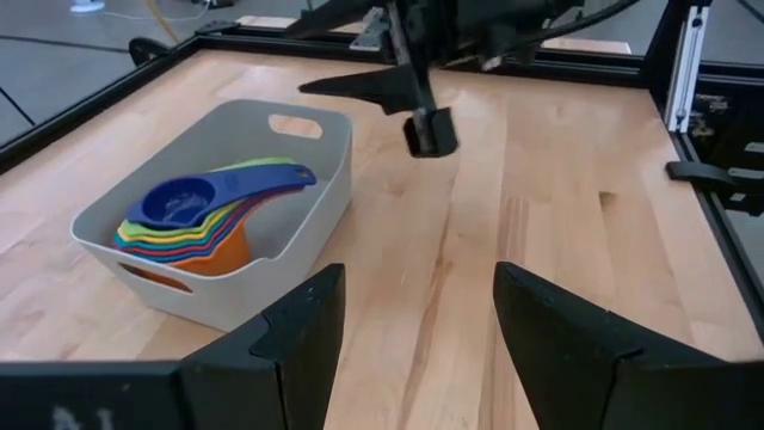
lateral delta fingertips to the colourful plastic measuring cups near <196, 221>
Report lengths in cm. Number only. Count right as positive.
-13.7
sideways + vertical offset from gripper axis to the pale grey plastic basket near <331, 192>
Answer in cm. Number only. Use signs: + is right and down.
(-5.5, 3.2)
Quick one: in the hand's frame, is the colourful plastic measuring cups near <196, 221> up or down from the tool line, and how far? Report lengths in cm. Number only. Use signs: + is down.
3.4
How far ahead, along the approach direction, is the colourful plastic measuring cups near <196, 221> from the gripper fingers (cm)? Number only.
14.5
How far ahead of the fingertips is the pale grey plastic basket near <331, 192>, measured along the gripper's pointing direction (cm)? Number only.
20.6
